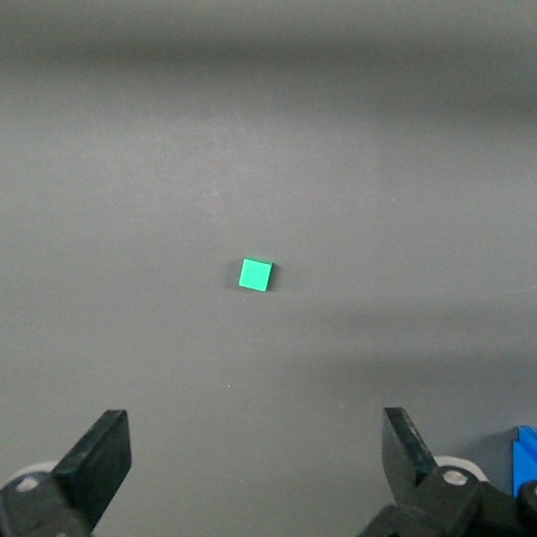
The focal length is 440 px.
### how far left-right is the green cube relative to the hand
[m]
left by 0.030m

### Vertical offset of the green cube w.r.t. gripper axis, end-effector frame. [m]
up by 0.018m

### What's the remaining forward stroke to the green cube (m)?
roughly 0.413m

